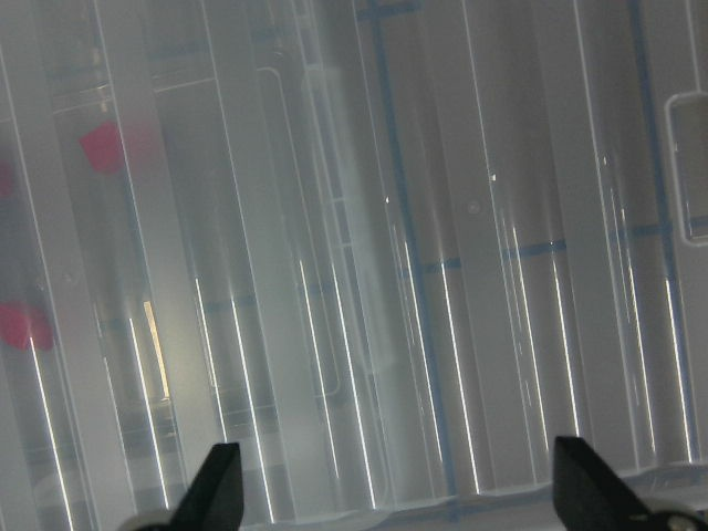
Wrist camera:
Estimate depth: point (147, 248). Roughly 477 mm.
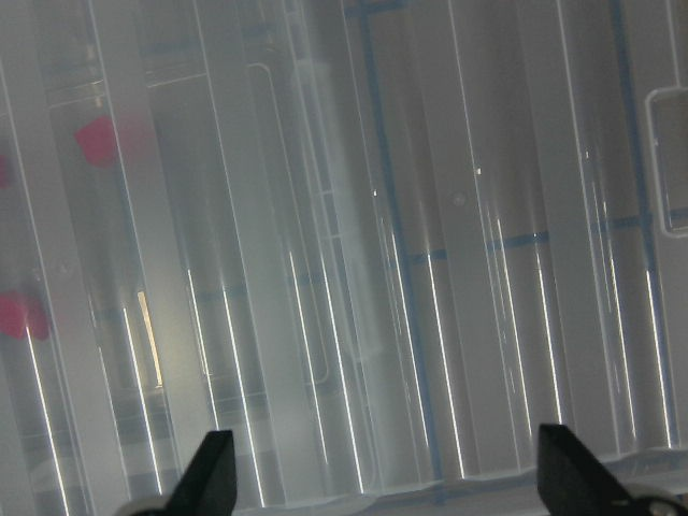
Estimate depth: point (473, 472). Roughly 499 mm.
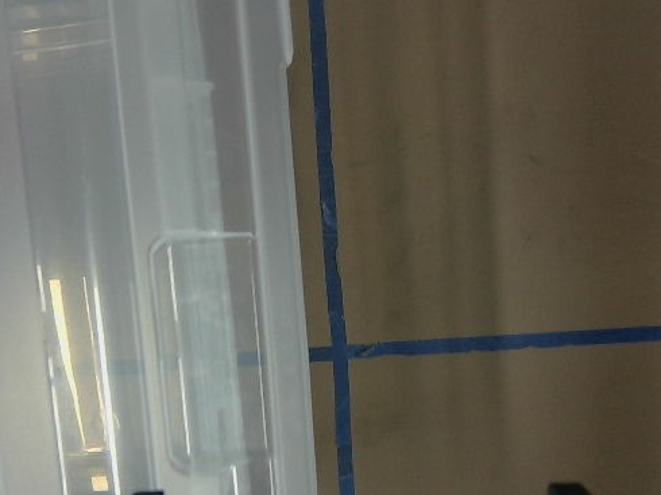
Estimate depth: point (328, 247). Roughly 402 mm.
